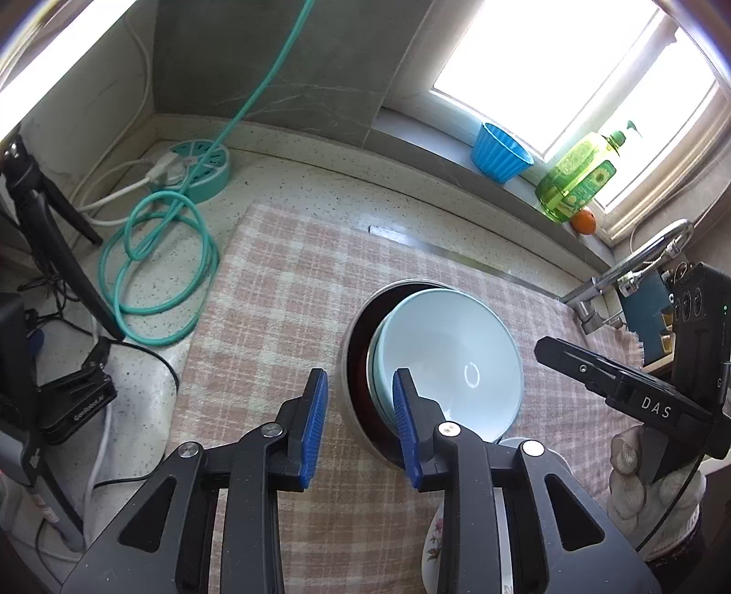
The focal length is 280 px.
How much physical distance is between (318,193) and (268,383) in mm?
266

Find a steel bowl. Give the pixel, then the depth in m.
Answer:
[348, 366], 0.162 m

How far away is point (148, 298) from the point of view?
22.5 cm

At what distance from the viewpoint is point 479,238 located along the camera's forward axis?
45.1 centimetres

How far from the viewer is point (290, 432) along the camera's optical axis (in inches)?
3.06

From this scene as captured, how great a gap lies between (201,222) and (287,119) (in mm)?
210

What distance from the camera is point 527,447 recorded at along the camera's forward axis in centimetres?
6.3

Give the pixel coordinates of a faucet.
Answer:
[640, 261]

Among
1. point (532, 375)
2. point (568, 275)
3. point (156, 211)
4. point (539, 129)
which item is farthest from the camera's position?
point (568, 275)

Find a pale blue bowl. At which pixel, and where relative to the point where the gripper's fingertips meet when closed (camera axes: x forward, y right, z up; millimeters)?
[448, 361], offset (51, 60, -4)

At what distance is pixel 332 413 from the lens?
8.42 inches

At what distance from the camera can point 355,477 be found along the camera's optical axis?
0.196 meters

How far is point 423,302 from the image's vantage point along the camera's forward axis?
0.181m

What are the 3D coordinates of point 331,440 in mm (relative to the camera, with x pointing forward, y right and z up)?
(205, -23, -109)

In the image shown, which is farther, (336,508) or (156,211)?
(156,211)

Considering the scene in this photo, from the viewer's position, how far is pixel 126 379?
0.605 ft

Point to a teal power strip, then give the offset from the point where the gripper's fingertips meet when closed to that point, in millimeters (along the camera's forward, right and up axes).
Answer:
[203,162], offset (124, -180, 196)

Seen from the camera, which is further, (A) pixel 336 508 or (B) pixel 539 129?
(B) pixel 539 129

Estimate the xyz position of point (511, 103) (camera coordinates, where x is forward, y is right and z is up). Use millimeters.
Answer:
(378, 288, 384)

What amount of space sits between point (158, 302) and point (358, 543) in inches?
11.36

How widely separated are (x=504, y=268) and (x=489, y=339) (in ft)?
1.009
